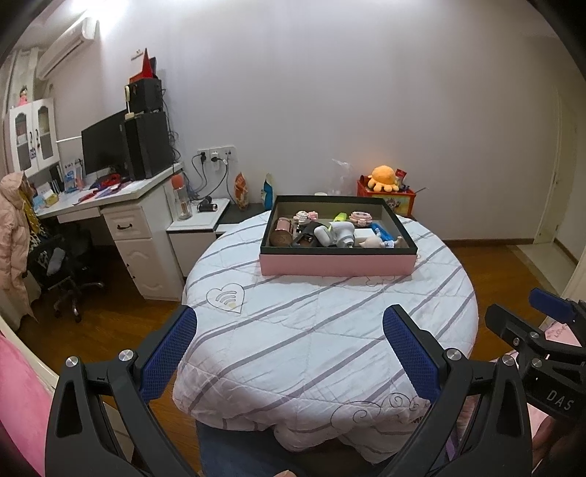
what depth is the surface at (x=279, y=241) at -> 45.6 cm
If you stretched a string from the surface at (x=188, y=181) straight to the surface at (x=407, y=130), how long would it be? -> 149.1 cm
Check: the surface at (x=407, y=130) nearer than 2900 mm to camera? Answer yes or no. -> yes
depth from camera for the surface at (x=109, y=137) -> 106.5 cm
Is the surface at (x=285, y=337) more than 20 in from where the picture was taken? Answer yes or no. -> no
